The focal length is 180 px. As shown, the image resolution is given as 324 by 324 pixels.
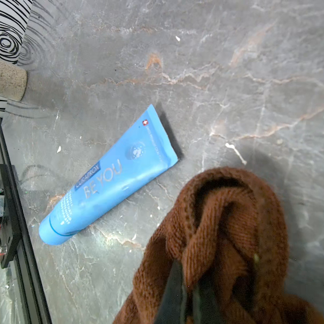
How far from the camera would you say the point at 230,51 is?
0.330ft

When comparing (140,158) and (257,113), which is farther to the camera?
(140,158)

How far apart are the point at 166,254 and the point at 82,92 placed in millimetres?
201

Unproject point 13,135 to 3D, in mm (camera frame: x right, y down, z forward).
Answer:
(-303, -51, 428)

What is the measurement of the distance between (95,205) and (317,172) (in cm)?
14.5

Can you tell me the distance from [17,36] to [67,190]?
1.654 feet

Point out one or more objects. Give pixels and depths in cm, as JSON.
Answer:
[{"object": "bunched brown cloth", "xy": [228, 213], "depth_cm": 7.5}]

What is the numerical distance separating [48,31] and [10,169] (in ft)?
0.831

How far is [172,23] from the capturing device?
0.445ft

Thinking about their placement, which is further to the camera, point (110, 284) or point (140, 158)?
point (110, 284)

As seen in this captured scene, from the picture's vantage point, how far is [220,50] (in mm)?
105

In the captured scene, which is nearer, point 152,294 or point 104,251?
point 152,294

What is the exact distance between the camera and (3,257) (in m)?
0.328

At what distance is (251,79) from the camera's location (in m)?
0.090

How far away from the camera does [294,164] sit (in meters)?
0.073

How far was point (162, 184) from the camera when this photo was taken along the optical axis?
5.07 inches

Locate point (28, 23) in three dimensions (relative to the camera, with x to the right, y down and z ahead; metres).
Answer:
(-0.292, -0.288, 0.451)

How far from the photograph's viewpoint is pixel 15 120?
0.429 meters
